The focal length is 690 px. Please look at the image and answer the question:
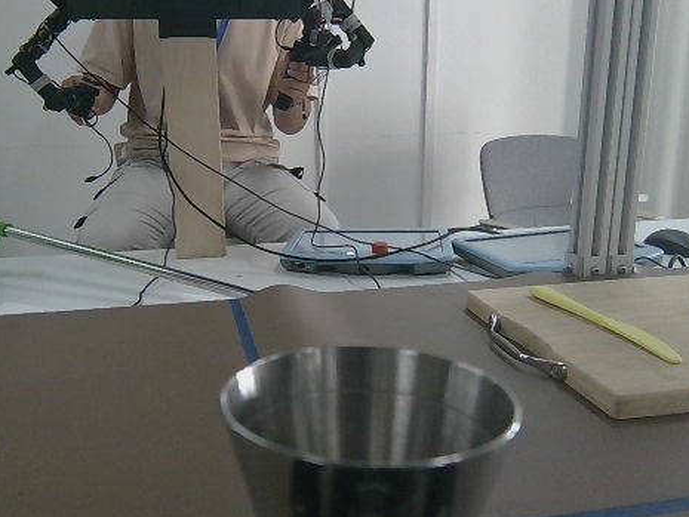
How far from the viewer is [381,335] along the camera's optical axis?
59.3 cm

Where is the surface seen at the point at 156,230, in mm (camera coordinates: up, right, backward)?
(59, -396, -1432)

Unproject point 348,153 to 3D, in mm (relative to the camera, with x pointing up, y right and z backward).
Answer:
(409, 16, -2685)

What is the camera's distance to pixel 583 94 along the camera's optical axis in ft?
2.377

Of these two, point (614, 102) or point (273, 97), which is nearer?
point (614, 102)

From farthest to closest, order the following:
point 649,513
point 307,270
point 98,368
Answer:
point 307,270, point 98,368, point 649,513

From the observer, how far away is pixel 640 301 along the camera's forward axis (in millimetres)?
632

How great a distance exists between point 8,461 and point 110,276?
2.613ft

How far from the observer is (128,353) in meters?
0.550

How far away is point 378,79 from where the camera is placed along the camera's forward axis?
264.2 centimetres

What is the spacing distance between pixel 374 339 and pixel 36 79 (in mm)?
1126

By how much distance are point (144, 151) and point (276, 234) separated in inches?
16.52

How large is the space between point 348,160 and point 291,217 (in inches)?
46.97

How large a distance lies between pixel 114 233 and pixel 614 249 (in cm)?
99.2

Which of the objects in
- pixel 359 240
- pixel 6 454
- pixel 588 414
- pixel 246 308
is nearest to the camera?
pixel 6 454

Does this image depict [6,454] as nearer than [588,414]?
Yes

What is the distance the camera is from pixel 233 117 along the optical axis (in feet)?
5.595

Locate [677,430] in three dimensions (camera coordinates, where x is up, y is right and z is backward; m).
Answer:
(-0.106, 0.205, -0.435)

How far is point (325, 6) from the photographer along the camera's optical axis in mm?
1281

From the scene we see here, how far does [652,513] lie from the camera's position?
0.352 metres

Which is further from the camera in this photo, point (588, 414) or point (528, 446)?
point (588, 414)

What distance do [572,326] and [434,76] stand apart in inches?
89.41

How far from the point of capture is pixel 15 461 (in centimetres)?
39.1
